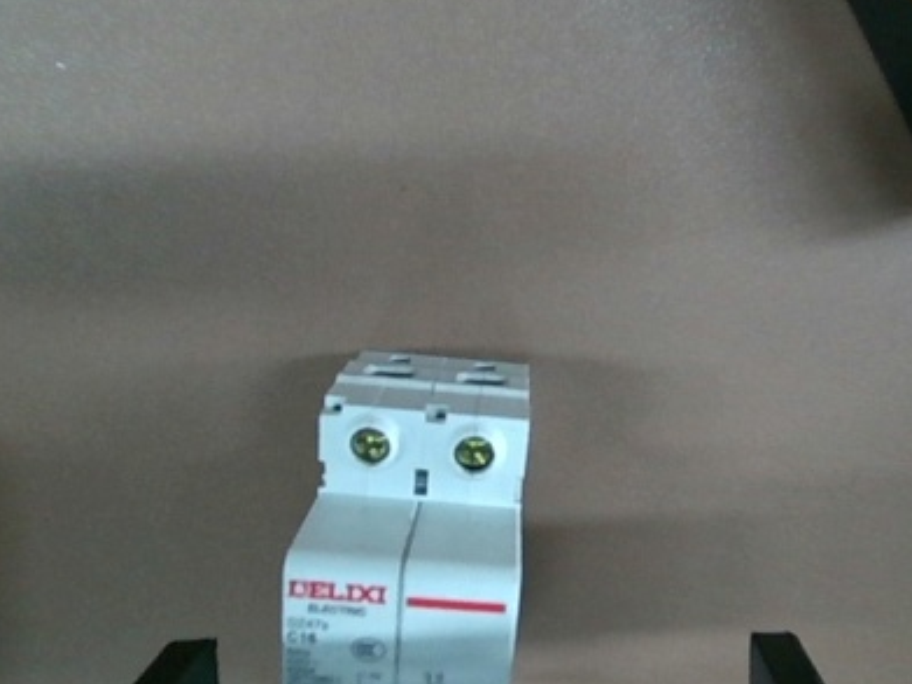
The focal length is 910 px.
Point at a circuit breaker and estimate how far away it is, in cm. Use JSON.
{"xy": [402, 577], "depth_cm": 13.7}
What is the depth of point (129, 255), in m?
0.188
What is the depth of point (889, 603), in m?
0.209
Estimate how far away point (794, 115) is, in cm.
18.2
